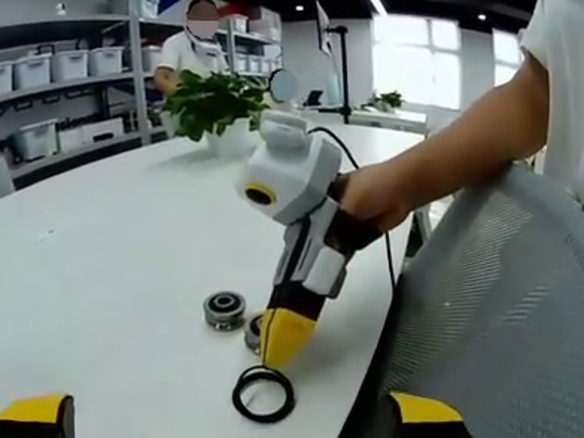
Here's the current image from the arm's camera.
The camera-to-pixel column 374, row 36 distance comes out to 503.5 centimeters.
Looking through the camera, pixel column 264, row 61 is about 414.8 centimeters away.
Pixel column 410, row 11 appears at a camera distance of 448.5 centimeters.
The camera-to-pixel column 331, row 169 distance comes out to 24.4 centimeters.
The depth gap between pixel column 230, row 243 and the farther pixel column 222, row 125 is 49.5 centimeters.
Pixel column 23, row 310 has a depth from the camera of 27.1 centimeters.
